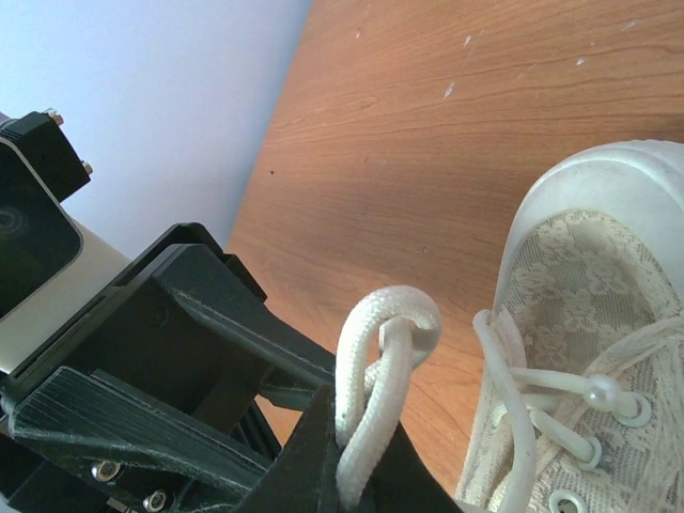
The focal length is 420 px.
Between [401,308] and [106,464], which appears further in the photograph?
[106,464]

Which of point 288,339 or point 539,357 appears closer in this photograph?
point 288,339

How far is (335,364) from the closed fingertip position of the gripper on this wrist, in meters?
0.011

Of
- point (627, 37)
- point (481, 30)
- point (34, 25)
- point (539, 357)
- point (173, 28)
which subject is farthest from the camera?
point (173, 28)

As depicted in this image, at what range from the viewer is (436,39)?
1.109ft

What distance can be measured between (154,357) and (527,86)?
24.3cm

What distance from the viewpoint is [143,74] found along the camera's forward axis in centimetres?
61.8

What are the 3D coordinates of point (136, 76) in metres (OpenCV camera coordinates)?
(-0.306, -0.266, 0.614)

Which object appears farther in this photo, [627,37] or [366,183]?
[366,183]

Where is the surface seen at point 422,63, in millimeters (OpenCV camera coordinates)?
(66, -159, 345)

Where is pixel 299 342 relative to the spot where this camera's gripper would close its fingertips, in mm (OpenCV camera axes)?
(-12, -11, 15)

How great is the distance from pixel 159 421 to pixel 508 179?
21.4 cm

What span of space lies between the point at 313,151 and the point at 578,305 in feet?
1.232

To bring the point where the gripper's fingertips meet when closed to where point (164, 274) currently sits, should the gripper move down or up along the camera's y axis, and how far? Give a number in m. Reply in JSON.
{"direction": "up", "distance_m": 0.028}

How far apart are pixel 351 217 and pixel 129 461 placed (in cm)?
29.5

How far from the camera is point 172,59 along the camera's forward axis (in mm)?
631

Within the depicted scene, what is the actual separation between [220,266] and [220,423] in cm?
6.5

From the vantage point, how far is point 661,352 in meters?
0.129

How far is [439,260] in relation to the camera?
0.269 m

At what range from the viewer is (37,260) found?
0.120m

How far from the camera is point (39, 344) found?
12.6 centimetres

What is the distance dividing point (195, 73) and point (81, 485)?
64.2 cm

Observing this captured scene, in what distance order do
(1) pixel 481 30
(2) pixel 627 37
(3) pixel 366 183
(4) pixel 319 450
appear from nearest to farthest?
(4) pixel 319 450 < (2) pixel 627 37 < (1) pixel 481 30 < (3) pixel 366 183

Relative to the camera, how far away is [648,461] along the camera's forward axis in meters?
0.120

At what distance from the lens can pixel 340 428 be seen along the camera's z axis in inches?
2.80

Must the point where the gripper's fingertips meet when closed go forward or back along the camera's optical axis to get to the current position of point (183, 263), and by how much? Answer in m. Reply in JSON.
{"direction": "forward", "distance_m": 0.039}

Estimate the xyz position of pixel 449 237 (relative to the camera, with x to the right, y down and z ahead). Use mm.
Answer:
(68, -11, 267)
